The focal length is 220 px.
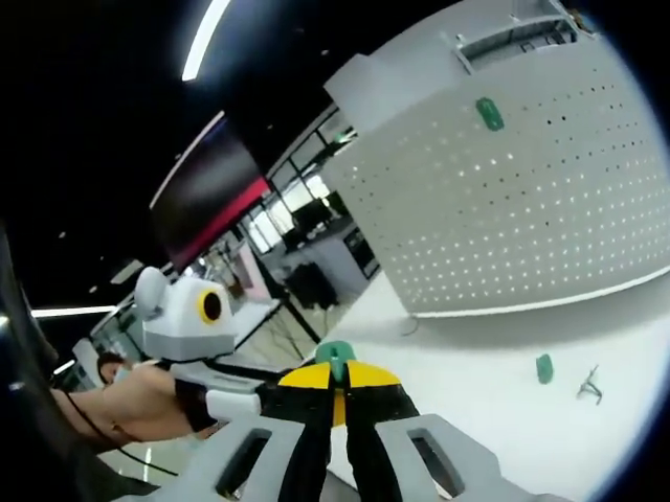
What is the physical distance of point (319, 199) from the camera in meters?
3.15

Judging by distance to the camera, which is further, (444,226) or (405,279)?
(405,279)

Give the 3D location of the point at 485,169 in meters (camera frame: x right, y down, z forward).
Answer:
(0.192, -0.117, 0.229)

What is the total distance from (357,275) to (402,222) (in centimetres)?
229.4

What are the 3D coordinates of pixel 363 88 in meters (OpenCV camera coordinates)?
(0.311, -2.163, 2.194)

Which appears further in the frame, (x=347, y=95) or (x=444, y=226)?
(x=347, y=95)

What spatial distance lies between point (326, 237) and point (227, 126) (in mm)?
2094

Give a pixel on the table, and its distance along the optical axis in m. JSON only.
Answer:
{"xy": [471, 387], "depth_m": 0.239}

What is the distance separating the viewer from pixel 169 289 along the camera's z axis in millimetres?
134

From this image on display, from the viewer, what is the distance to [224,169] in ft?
1.94

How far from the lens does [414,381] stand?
1.038 ft

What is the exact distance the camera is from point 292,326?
2756 millimetres

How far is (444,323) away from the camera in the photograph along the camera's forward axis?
39.3 cm

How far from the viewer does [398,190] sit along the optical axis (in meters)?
0.33

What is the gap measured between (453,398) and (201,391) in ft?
1.02

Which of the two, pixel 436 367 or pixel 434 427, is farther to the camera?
pixel 436 367

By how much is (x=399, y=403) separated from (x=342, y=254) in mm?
2513

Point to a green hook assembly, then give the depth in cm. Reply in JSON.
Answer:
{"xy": [335, 356], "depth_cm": 12.3}

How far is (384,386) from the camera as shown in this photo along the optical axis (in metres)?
0.08
